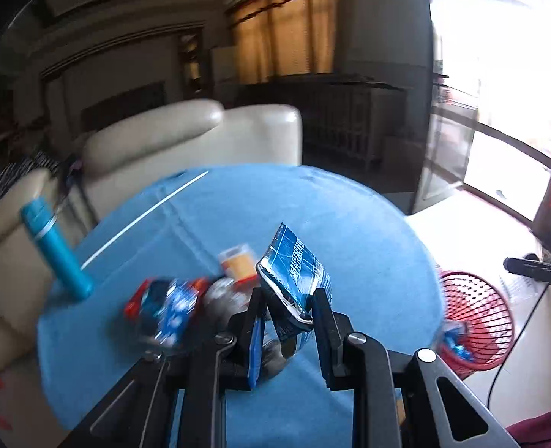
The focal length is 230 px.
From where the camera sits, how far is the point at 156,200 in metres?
0.644

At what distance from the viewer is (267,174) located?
71.6cm

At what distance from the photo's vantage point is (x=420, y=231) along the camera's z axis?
135.3 cm

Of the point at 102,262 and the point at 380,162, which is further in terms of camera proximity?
the point at 380,162

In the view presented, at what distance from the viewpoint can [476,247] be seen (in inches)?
45.59

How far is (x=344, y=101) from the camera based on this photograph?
1.810 m

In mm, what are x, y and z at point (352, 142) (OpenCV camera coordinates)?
(691, -753, 1956)

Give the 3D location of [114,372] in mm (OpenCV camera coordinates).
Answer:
(-238, 210, 225)

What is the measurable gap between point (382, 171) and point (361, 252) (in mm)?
1901

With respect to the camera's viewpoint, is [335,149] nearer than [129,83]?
Yes

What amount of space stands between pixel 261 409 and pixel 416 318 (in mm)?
245

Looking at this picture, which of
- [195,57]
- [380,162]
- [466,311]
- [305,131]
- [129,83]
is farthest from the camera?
[195,57]

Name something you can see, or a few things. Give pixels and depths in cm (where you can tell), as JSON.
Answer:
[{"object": "tall teal flask", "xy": [55, 248]}, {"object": "round blue table", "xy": [344, 221], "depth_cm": 48.1}, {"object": "cream sofa", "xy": [180, 141], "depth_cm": 72.3}, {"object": "blue-red wrapper", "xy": [165, 309], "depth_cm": 26.4}, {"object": "white stick", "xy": [142, 215], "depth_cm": 57.8}, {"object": "basket", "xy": [477, 316]}]

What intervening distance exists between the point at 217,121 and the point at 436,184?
1.603m

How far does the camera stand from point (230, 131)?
0.813 m

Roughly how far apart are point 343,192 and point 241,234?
291 millimetres

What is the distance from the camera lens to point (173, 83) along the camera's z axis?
11.970 feet

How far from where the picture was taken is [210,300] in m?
0.290
